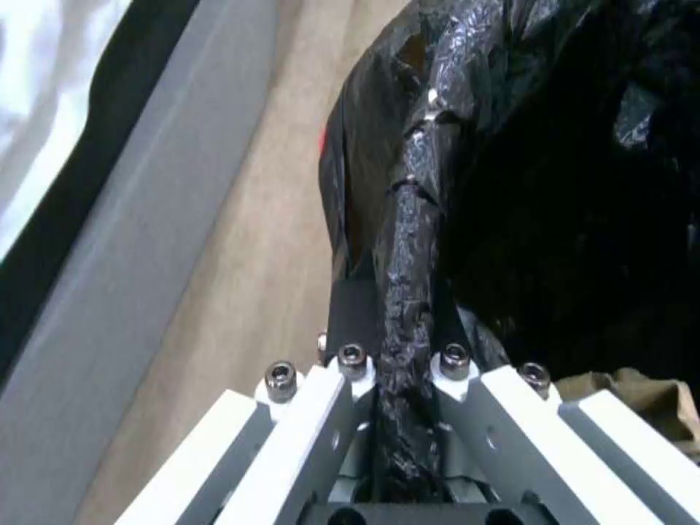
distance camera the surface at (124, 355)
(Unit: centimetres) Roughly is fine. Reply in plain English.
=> The surface at (124, 355) lies at roughly 45 cm from the camera.
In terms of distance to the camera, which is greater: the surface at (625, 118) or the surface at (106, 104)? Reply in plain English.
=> For the surface at (625, 118) versus the surface at (106, 104), the deeper object is the surface at (106, 104).
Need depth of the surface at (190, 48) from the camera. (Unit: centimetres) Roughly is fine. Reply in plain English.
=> From the lens, the surface at (190, 48) is about 49 cm away.
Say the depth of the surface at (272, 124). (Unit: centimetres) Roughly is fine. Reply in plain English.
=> The z-distance from the camera to the surface at (272, 124) is 68 cm.
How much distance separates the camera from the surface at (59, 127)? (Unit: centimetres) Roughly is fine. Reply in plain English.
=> The distance from the camera to the surface at (59, 127) comes out to 29 cm.
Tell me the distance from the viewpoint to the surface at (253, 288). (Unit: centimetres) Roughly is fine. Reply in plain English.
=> Relative to the camera, the surface at (253, 288) sits at a depth of 54 cm.
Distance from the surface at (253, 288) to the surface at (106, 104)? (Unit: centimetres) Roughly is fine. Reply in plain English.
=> The surface at (106, 104) and the surface at (253, 288) sit about 25 cm from each other.
